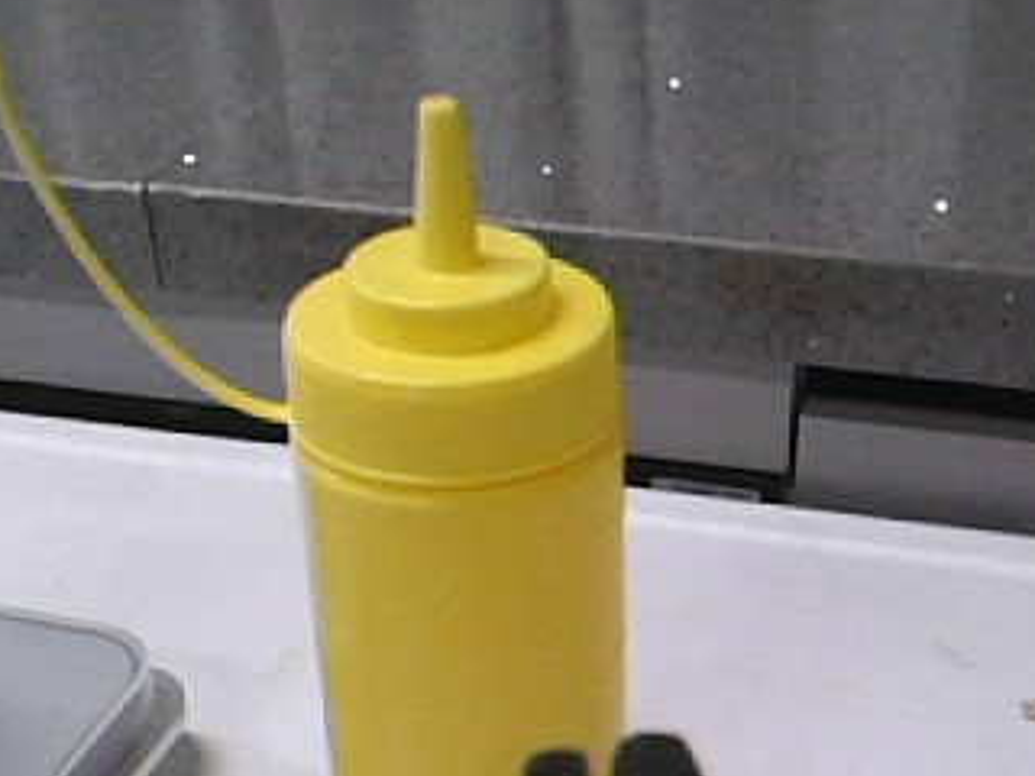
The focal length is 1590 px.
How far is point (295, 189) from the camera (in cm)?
54.1
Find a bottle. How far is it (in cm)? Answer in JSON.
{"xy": [454, 370], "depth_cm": 27.9}
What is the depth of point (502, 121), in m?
0.611
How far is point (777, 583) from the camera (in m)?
0.503
